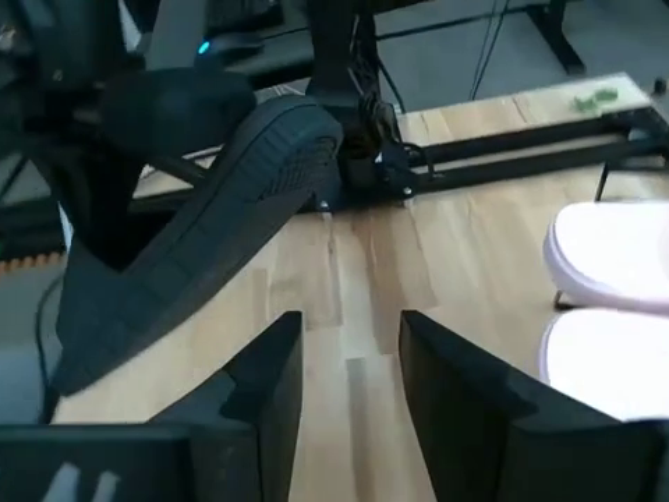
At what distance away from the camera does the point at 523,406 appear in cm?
6.3

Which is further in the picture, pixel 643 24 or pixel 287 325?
pixel 643 24

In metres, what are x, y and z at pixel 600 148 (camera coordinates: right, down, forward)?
(0.334, -0.129, 0.581)

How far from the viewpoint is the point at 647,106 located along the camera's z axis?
1.995 feet

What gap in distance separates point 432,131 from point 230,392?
2.166 feet

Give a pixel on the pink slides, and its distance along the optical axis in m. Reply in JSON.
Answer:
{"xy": [654, 292], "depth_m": 0.254}

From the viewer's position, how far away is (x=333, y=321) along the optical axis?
486 millimetres

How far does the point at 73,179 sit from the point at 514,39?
2600 mm

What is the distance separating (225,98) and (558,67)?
235.3cm

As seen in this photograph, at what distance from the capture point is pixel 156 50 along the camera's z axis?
18.0cm

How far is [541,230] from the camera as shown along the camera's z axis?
1.738 feet

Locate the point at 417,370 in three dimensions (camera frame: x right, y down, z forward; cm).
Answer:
(1.6, 2.4, 9.1)

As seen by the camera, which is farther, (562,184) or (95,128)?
(562,184)

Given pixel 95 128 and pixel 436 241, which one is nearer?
pixel 95 128

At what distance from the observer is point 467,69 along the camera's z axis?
2244 millimetres

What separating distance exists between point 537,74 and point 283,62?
1770 millimetres

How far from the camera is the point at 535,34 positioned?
233.1cm

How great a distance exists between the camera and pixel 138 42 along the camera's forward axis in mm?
186
